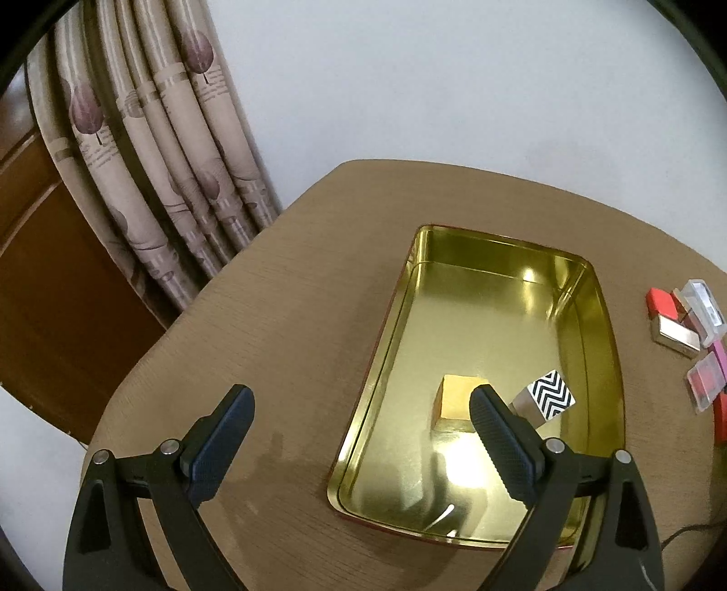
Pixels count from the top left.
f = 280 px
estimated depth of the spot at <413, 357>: 21.3 centimeters
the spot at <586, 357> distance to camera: 17.4 centimeters
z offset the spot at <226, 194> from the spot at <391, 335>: 40.9 centimeters
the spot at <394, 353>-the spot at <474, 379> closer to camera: the spot at <474, 379>
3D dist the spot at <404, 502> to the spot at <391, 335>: 11.4 centimeters
